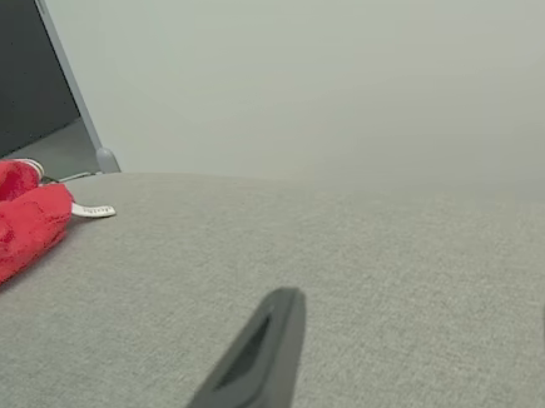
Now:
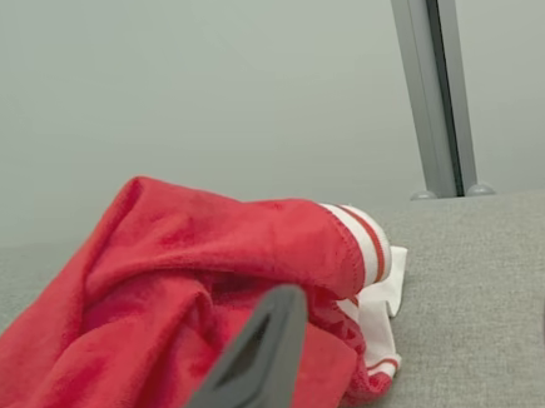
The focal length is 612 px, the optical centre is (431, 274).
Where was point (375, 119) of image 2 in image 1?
out of view
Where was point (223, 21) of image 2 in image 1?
out of view
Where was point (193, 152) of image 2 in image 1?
[442, 109]
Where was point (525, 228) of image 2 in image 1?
out of view
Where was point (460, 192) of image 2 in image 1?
out of view
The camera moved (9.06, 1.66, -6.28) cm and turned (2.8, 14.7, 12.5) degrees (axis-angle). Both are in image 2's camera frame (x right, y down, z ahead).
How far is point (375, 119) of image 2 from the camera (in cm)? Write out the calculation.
Match in image 1: out of view, so can't triangulate
Depth by eye ≈ 70.4 cm
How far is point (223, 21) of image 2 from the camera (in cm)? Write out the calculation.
Match in image 1: out of view, so can't triangulate
Depth by eye ≈ 66.9 cm
